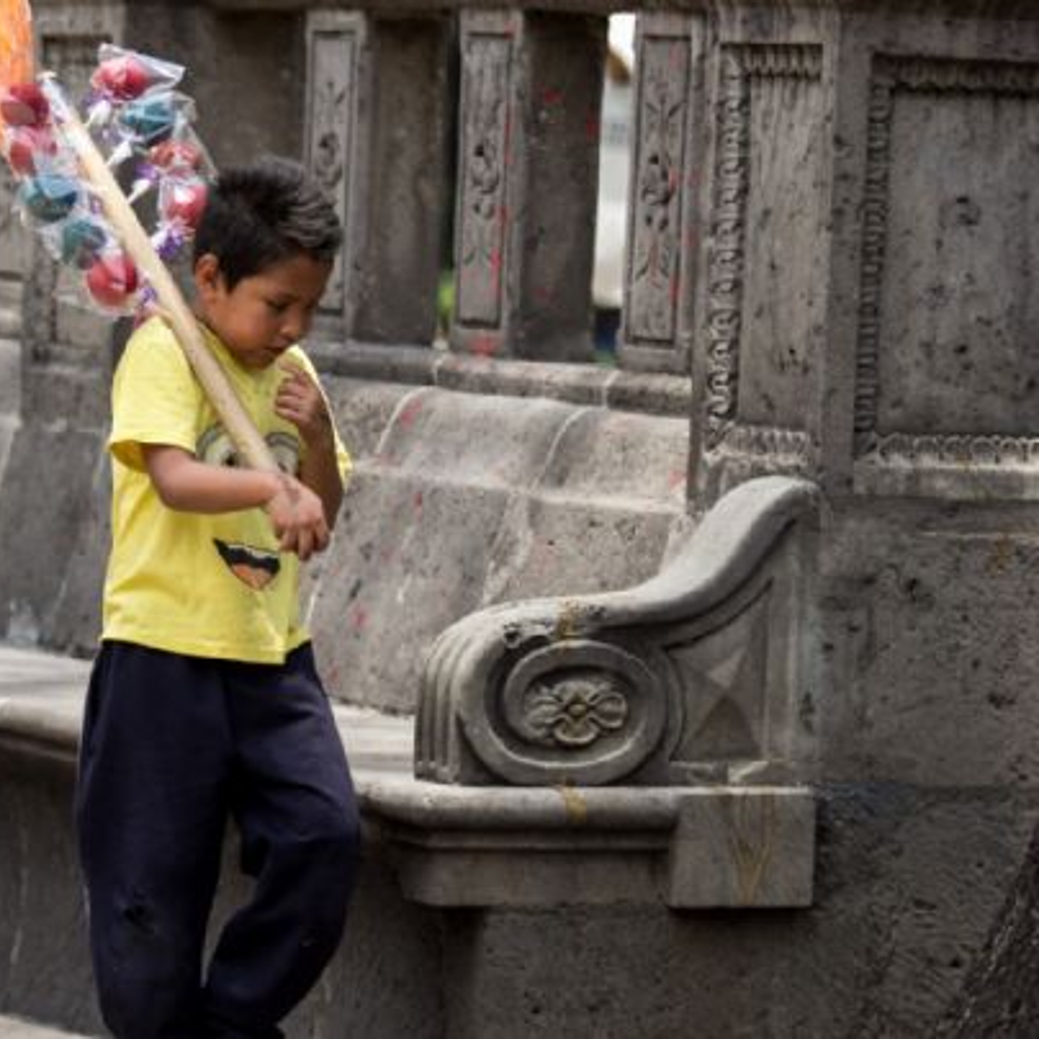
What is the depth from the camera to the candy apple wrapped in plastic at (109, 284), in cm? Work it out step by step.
Opposite edges: (116, 246), (116, 313)
Physical size across the view ≈ 9.7 cm
Size in the image = 313 − 246 = 67 px
Focal length ≈ 10250 px
Distance from the camera = focal length × physical size ÷ size in the image = 10250 × 9.7 ÷ 67 = 1484.0 cm
